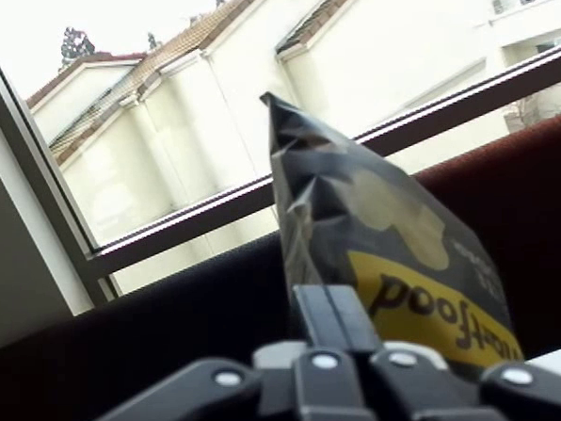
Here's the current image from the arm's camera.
**Question:** Calculate the distance from pixel (81, 252) to pixel (536, 242).
(a) 0.39 meters (b) 0.83 meters
**Answer:** b

**Question:** Which has more distance from the camera: pixel (81, 252) or pixel (296, 411)?
(a) pixel (296, 411) (b) pixel (81, 252)
**Answer:** b

**Question:** Estimate how far from the lens pixel (88, 107) is.
(a) 1.41 meters (b) 0.80 meters
**Answer:** a

**Question:** Could you check if pixel (536, 242) is closer to the camera than 1.4 meters?
(a) Yes (b) No
**Answer:** a

**Question:** More than 2.2 meters between the camera and pixel (452, 1)?
(a) Yes (b) No
**Answer:** b

